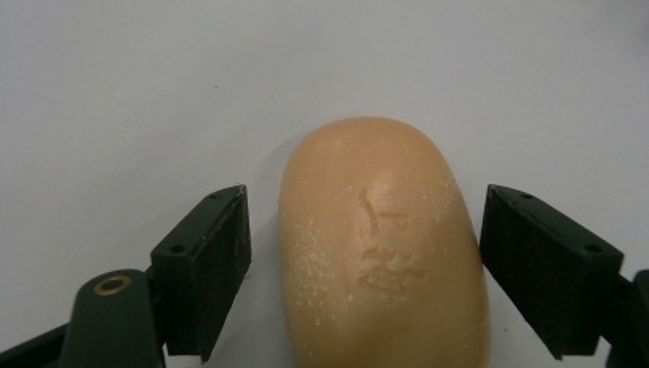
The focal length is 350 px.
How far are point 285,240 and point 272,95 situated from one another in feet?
0.21

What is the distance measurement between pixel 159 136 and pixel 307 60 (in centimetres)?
6.7

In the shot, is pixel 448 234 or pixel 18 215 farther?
pixel 18 215

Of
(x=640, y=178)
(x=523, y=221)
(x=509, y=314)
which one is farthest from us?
(x=640, y=178)

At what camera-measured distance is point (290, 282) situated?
95 mm

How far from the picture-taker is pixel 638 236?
0.12 metres

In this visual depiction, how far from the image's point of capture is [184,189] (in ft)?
0.40

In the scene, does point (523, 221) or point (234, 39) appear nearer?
point (523, 221)

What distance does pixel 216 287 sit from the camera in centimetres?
7.4

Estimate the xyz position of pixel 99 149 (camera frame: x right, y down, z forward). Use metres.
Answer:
(-0.083, -0.013, 0.128)

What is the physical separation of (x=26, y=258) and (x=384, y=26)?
0.530ft

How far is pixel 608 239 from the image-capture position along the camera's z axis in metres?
0.12

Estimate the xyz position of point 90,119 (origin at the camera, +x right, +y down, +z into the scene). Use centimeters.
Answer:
(-9.0, -2.5, 13.3)

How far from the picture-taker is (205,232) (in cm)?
7.1

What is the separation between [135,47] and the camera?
148 mm

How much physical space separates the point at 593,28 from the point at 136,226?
21.2cm

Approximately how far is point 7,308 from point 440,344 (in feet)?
0.42

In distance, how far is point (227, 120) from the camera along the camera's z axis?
0.441ft

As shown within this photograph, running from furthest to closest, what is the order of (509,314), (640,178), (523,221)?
(640,178) > (509,314) > (523,221)

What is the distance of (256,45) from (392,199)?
3.75 inches

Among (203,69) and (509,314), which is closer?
(509,314)

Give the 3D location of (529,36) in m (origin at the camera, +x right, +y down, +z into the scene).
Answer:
(0.093, -0.067, 0.156)

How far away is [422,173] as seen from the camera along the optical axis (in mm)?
102
